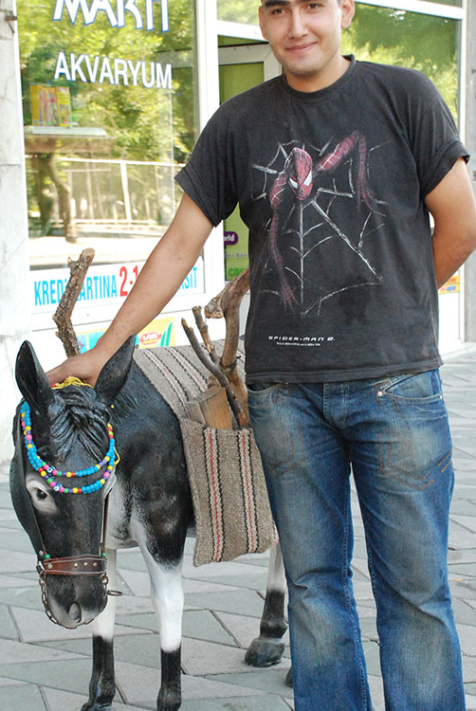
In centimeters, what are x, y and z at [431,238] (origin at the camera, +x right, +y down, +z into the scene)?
(48, -29, 279)

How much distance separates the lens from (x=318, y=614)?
2825 mm

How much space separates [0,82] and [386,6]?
4.72 meters

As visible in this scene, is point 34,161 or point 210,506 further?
point 34,161

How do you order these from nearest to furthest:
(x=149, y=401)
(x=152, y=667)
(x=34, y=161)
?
(x=149, y=401) < (x=152, y=667) < (x=34, y=161)

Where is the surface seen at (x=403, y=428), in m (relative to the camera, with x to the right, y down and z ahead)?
(0.39, 0.17, 2.68)

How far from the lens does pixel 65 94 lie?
7.00 m

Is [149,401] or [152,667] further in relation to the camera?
[152,667]

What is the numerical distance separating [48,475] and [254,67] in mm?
6914

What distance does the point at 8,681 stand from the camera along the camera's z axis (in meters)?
3.67

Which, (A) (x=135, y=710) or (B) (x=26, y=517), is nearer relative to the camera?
(B) (x=26, y=517)

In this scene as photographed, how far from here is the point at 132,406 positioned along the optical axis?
314 cm

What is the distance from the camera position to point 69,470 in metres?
2.62

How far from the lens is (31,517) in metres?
2.72

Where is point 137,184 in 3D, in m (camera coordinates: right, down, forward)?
(-0.68, -1.16, 7.65)

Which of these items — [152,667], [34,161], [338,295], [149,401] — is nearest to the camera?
[338,295]

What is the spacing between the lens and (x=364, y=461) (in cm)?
275

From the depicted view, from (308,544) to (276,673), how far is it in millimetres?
1087

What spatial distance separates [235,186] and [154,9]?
5152 mm

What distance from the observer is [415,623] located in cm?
273

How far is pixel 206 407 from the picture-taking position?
3261 mm

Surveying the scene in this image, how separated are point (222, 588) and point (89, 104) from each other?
3.72 m

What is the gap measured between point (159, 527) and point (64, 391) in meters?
0.62
